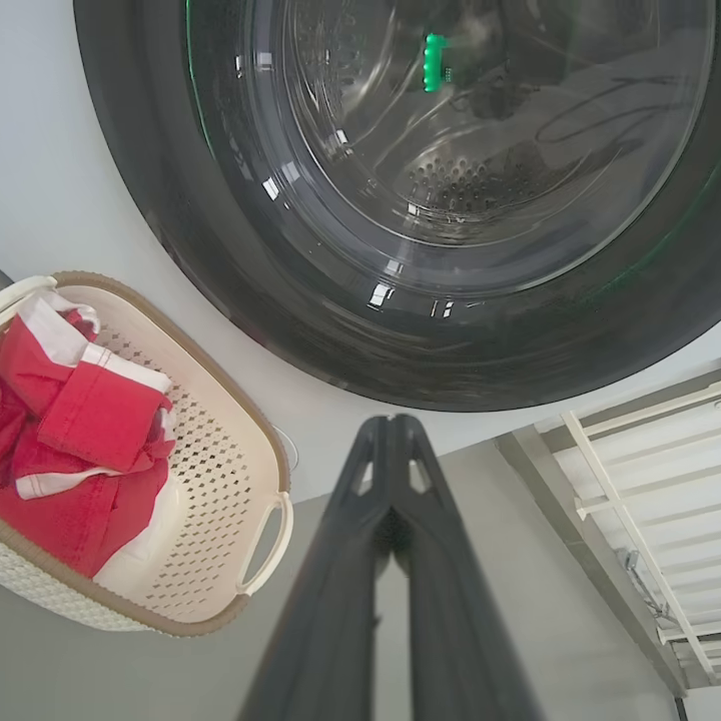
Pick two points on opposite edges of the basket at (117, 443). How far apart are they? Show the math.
Real size ≈ 25.4 cm
Endpoints: (4, 585), (196, 345)
Apparent size = √((196 - 4)² + (585 - 345)²) = 307 px
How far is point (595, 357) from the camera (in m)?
0.417
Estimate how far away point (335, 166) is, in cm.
41.6
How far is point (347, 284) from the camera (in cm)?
45.4
